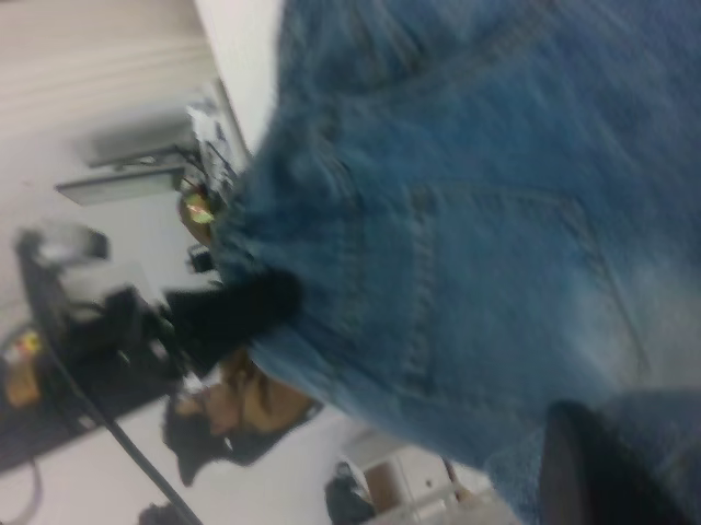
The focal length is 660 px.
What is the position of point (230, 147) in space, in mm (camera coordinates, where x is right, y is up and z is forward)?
(-280, 300, 1644)

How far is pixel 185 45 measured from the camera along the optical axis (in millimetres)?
918

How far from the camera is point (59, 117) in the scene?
93.1 centimetres

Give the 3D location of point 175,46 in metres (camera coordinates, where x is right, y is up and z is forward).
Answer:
(-0.229, 0.303, 0.913)

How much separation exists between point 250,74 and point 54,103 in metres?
0.307

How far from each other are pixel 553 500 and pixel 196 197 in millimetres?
2297

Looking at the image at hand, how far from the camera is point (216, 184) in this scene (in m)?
1.945

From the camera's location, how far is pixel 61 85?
88.6 centimetres

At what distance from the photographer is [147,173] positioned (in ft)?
6.155

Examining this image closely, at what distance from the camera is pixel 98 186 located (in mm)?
1833

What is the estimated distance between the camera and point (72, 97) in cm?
91.0

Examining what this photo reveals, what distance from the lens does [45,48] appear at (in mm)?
852

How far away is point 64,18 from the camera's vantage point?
86.4cm

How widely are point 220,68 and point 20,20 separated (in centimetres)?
25.3

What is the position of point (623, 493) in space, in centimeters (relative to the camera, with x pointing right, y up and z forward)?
(3.8, -3.1, 9.2)
